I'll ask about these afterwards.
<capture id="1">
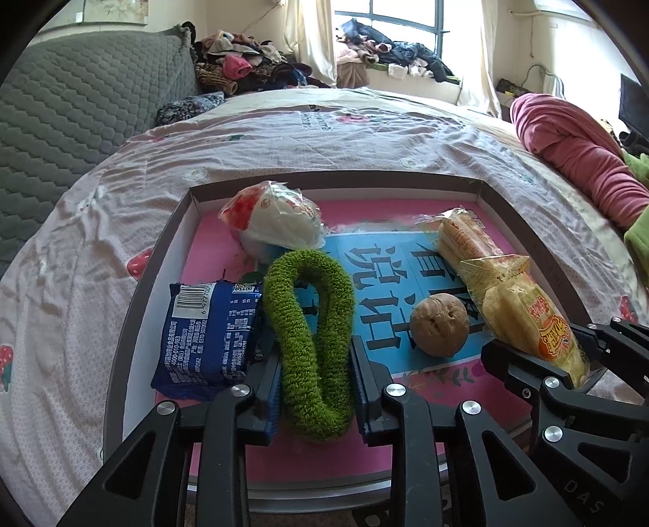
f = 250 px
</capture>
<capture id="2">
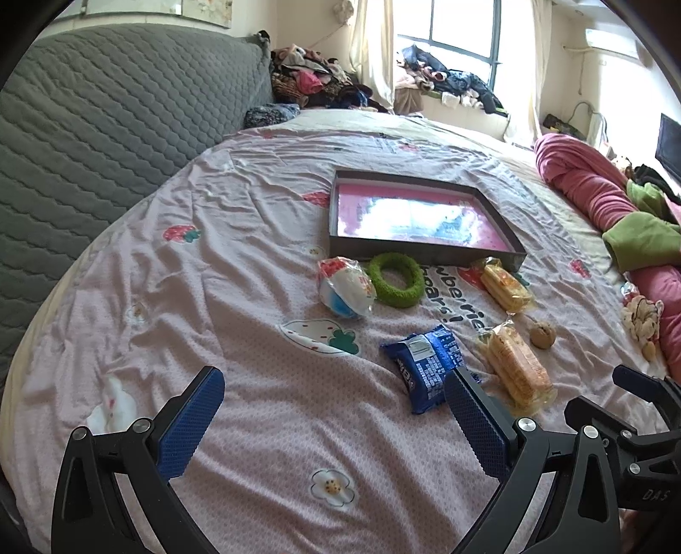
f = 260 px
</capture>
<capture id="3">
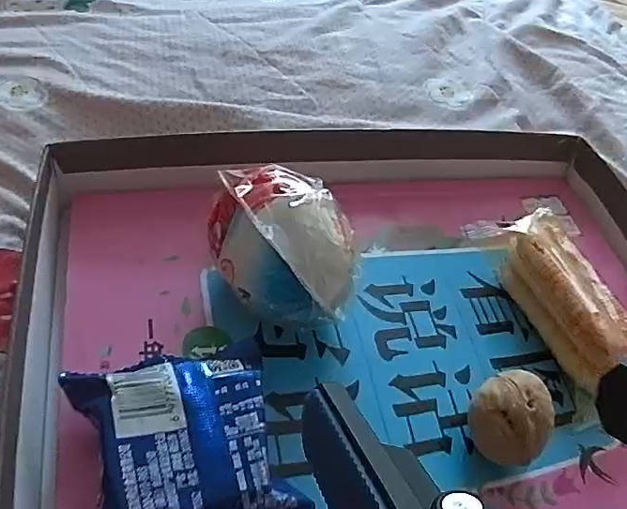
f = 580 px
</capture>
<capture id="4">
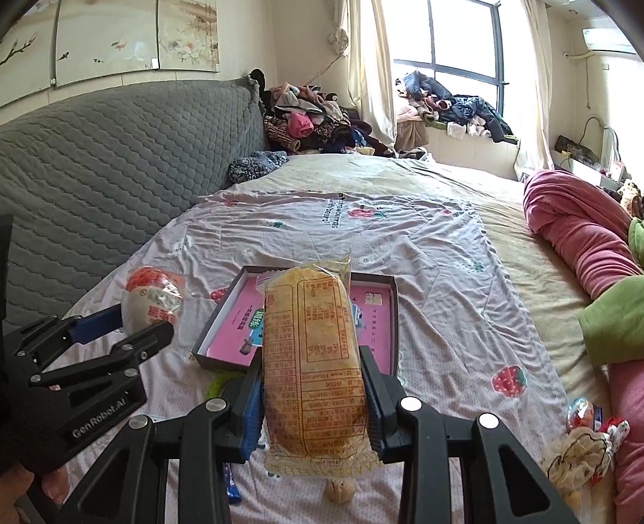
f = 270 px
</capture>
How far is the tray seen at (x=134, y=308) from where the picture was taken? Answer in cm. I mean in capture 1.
Roughly 11.8 cm from the viewpoint.

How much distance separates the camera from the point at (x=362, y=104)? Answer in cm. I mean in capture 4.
216.0 cm from the camera.

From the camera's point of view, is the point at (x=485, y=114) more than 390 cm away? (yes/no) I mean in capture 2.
No

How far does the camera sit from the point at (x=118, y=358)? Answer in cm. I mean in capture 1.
Estimated at 9.6 cm.

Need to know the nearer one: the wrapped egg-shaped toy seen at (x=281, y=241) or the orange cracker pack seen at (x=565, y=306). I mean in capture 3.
It looks like the wrapped egg-shaped toy is nearer.

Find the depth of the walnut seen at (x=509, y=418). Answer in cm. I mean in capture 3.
19.4 cm from the camera.

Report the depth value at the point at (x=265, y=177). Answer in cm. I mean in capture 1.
It's roughly 20.8 cm from the lens.

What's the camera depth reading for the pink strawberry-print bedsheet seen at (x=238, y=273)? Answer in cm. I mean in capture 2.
Approximately 29.8 cm.

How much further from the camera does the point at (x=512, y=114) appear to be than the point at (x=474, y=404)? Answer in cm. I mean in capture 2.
by 190.7 cm

